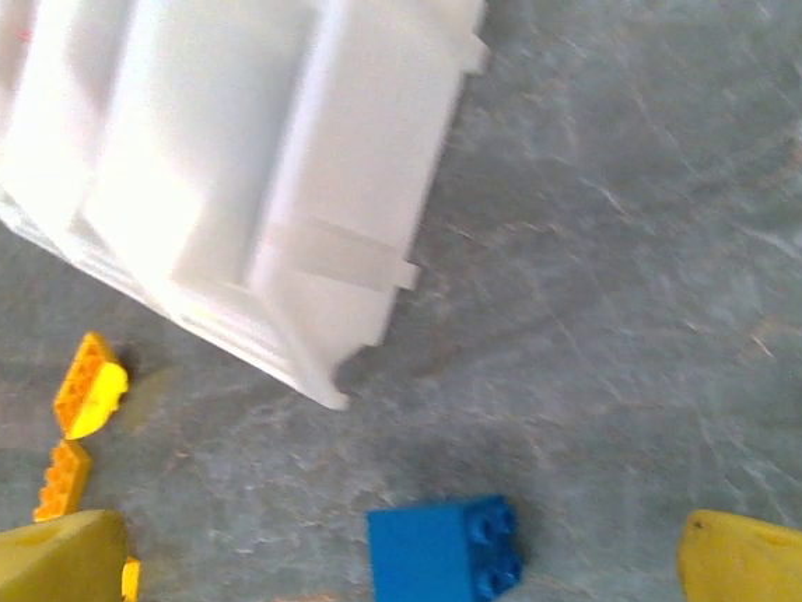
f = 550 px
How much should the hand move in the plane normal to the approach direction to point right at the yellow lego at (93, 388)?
19.0 cm left / 10.5 cm down.
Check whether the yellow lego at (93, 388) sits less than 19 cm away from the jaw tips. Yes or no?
No.
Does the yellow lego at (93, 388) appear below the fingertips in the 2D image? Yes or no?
No.
